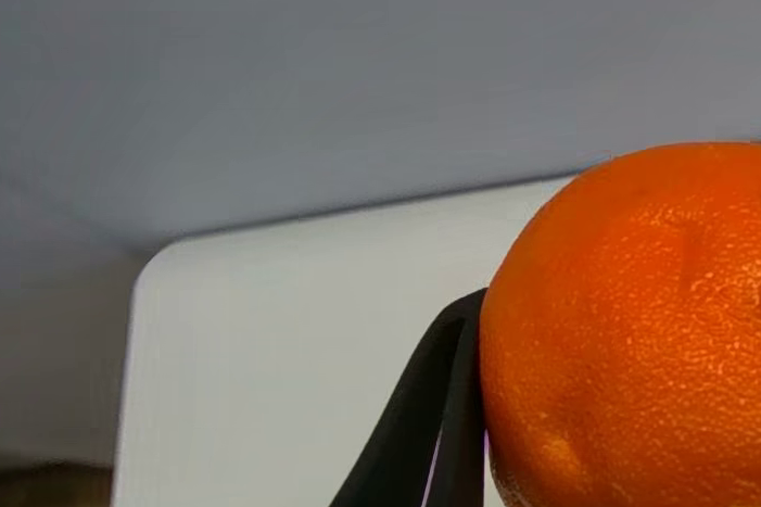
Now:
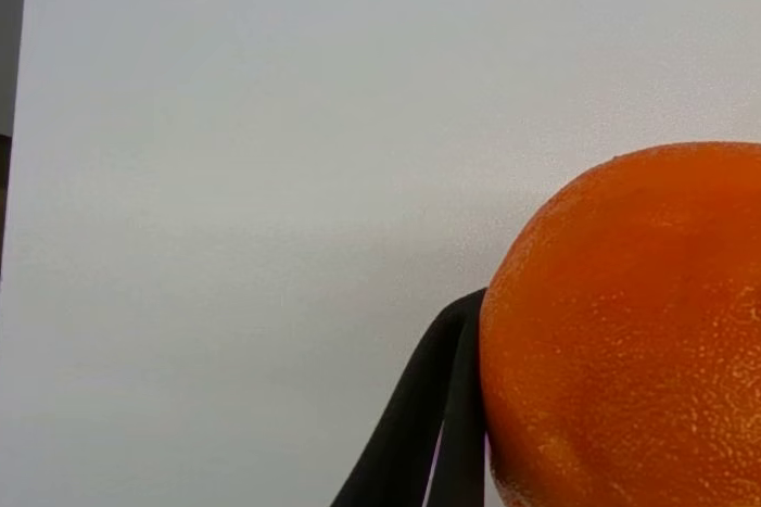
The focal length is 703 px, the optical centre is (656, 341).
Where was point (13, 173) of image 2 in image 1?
[121, 410]
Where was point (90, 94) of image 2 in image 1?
[158, 367]
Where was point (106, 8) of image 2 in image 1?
[165, 329]
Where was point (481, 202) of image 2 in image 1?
[340, 372]
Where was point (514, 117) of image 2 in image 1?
[351, 334]
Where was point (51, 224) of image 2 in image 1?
[140, 428]
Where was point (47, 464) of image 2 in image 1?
out of view
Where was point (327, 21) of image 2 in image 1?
[266, 313]
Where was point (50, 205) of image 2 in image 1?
[139, 420]
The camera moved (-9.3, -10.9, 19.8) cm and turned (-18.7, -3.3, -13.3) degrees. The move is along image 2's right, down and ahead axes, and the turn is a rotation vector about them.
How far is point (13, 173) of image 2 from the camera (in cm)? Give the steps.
Match in image 1: (121, 410)
Lens distortion: too large to triangulate
Depth ≈ 17.7 cm
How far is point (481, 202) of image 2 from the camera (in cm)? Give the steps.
Match in image 1: (340, 372)
Lens distortion: small
Corrected for the turn = (340, 372) rotated by (18.7, 3.3, 13.3) degrees = (400, 68)
Shift in y = 68 - 202 = -134 px
Pixels from centre = 68 - 341 = -273 px
Depth = (focal length · move down - pixels from centre · move ahead) / shift = (703 · (-10.9) - (-273) · 19.8) / (-134) = (-7662.7 - (-5405.4)) / (-134) = -2257.3 / (-134) = 16.8 cm
